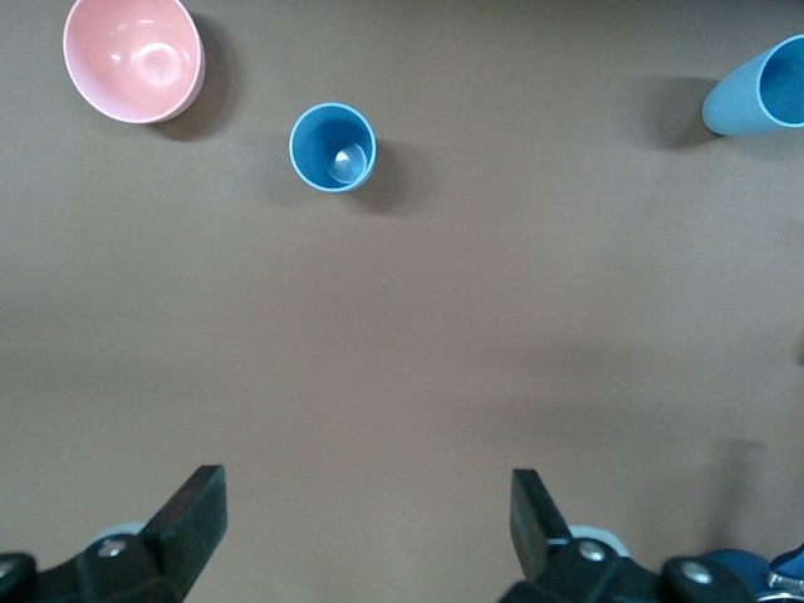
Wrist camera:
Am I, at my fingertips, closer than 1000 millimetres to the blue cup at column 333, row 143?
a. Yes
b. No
a
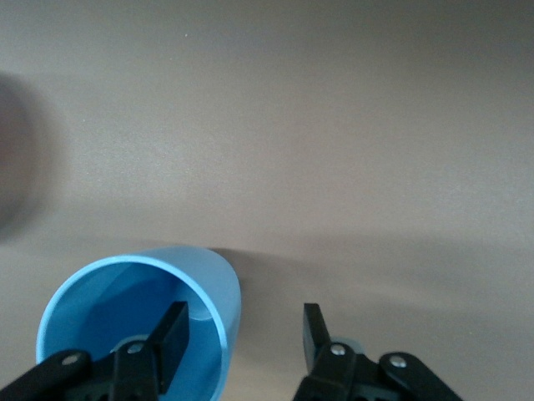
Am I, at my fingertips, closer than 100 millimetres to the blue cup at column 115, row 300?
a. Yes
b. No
a
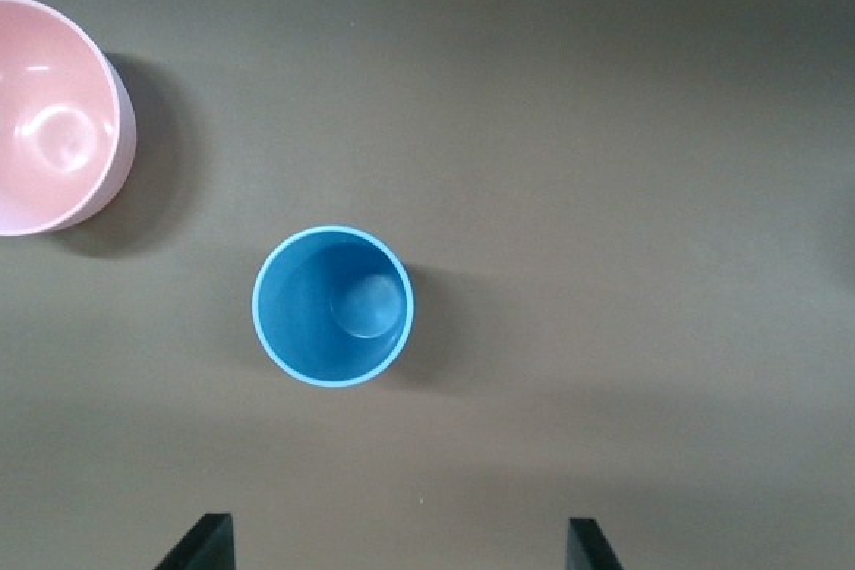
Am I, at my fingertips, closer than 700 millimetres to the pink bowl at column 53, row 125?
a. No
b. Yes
b
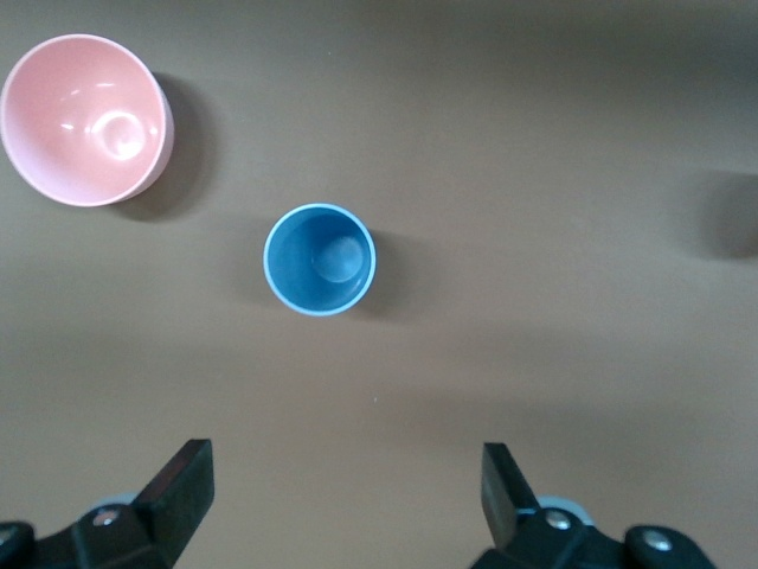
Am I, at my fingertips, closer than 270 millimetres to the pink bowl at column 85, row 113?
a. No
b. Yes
a
